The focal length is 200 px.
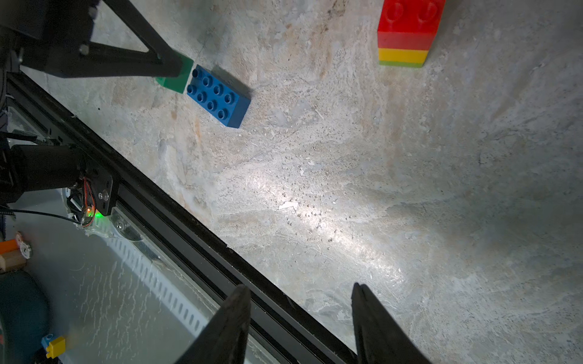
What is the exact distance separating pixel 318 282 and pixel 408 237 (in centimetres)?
9.4

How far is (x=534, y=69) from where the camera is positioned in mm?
129

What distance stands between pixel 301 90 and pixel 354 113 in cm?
5.3

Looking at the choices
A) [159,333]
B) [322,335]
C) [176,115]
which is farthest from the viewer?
[159,333]

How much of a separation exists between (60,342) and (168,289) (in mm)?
406

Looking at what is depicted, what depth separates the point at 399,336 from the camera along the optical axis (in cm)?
6.5

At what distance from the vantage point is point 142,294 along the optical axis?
307 mm

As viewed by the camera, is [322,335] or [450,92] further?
[322,335]

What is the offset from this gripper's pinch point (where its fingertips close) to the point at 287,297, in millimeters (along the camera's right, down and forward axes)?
(-8, 69, 128)

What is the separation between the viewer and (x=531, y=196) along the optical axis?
13.8cm

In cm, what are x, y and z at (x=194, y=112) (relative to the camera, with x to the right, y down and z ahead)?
(-11.4, -7.2, 23.4)

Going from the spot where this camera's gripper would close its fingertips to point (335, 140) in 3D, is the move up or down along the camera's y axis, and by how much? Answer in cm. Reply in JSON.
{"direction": "up", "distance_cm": 8.3}

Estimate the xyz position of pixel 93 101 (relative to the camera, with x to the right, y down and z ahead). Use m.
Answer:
(-0.303, -0.111, 0.307)

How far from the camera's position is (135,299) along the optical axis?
0.32 metres

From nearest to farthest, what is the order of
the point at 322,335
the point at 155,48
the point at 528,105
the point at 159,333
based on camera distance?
the point at 528,105, the point at 155,48, the point at 322,335, the point at 159,333

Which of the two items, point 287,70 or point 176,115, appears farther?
point 176,115

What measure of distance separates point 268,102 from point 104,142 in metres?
0.30

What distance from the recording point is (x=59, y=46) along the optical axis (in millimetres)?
117

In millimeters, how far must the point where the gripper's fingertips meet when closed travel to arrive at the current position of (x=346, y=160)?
119

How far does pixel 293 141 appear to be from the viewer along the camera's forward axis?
0.20 meters

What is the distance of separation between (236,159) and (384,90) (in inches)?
6.05

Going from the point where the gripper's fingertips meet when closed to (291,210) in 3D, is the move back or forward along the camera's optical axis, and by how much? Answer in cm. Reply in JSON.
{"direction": "forward", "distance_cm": 11.1}

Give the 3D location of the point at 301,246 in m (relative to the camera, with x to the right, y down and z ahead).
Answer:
(0.006, 0.062, 0.208)

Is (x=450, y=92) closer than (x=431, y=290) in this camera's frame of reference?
Yes

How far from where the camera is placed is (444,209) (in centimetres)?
15.8

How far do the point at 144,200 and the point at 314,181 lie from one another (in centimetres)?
25.4

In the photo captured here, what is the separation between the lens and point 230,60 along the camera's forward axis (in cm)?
21.1
